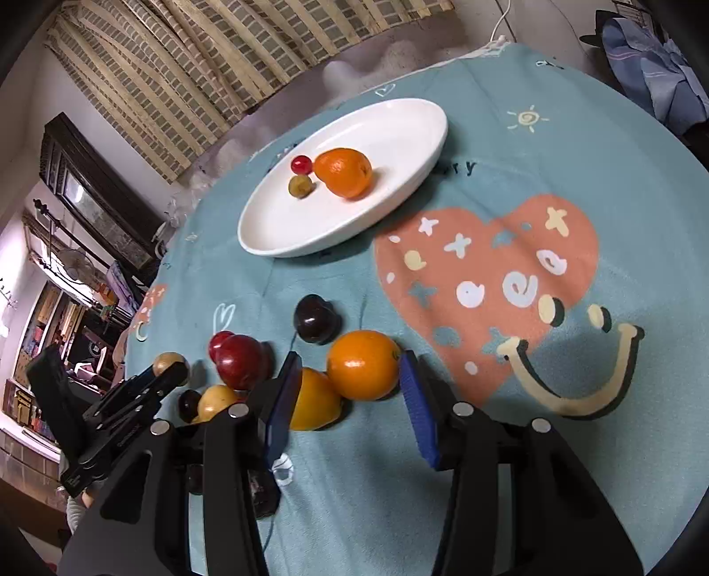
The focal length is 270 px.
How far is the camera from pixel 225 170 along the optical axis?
3.757ft

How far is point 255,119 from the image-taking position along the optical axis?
3.040 feet

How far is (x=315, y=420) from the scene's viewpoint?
0.434 feet

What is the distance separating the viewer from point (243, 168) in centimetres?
58.5

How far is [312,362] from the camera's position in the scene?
175mm

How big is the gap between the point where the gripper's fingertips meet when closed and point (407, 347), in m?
0.033

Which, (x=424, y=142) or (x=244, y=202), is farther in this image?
(x=244, y=202)

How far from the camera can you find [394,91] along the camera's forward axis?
0.383m

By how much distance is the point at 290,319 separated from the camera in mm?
209

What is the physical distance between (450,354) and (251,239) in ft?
0.745

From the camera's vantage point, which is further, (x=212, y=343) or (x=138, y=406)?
(x=212, y=343)

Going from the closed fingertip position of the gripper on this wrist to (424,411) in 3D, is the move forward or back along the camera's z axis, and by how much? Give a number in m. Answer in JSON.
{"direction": "back", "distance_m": 0.055}

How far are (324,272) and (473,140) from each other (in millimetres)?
179

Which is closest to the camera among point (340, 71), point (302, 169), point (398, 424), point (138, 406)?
point (398, 424)

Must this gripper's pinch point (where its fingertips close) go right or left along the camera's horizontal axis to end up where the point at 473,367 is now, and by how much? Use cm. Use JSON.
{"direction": "right", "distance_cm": 5.8}

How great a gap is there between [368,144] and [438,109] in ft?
0.346

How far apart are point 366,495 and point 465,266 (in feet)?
0.454

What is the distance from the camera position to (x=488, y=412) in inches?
4.08

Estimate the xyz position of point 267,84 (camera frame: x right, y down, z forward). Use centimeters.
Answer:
(-27.0, -66.5, 66.8)

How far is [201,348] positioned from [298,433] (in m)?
0.178

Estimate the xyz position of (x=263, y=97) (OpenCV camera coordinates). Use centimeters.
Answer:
(-30.2, -66.0, 73.1)

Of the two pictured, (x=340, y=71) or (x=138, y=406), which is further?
(x=340, y=71)

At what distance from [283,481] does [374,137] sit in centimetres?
35.1

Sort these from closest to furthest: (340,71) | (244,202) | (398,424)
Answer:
(398,424)
(244,202)
(340,71)

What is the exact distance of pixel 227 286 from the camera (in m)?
0.302

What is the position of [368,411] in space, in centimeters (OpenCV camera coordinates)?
(0.9, 6.5, 13.5)

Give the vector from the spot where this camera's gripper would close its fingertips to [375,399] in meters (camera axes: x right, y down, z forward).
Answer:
(0.011, 0.019, 0.001)
